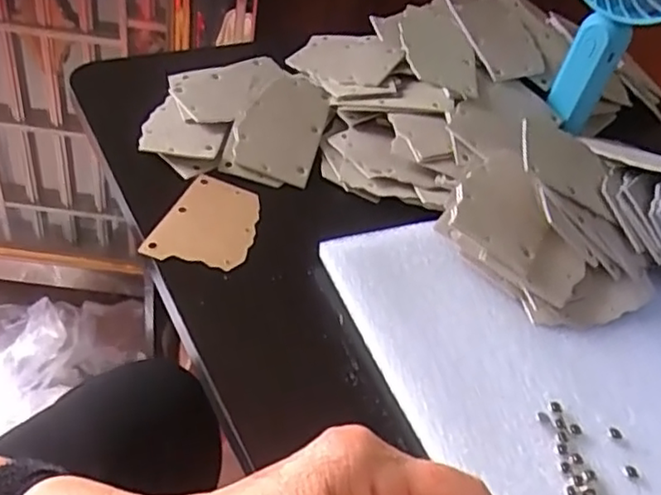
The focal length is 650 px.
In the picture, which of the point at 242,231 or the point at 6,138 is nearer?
the point at 242,231

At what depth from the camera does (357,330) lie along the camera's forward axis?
354 mm

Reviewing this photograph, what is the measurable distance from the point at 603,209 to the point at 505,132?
0.08 m

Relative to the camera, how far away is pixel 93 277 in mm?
1135

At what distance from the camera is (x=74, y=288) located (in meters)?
1.15

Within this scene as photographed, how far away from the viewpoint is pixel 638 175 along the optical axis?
1.409ft

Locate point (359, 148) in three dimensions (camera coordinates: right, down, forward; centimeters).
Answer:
(1.9, -6.7, 44.5)

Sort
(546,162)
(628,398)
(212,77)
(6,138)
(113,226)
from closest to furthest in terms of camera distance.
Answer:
(628,398) → (546,162) → (212,77) → (6,138) → (113,226)

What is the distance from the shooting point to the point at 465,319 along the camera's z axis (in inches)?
14.34

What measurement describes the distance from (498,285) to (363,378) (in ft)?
0.34

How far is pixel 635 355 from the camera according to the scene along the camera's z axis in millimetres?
368

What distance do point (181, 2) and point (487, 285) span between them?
78.5cm

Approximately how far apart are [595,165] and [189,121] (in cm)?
26.6

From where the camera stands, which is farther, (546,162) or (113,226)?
(113,226)

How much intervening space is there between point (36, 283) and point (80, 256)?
12.6 centimetres

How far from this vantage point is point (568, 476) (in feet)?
1.02

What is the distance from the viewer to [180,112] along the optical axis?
447 millimetres

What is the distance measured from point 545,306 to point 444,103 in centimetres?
15.8

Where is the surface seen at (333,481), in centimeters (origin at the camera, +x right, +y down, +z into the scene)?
(0.1, 7.6, 21.8)

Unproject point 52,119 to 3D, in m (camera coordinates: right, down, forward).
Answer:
(-0.407, -0.187, 0.926)

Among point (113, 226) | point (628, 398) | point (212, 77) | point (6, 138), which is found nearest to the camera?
point (628, 398)

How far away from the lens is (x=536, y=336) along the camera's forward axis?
1.211ft

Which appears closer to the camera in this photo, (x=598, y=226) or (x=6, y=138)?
(x=598, y=226)
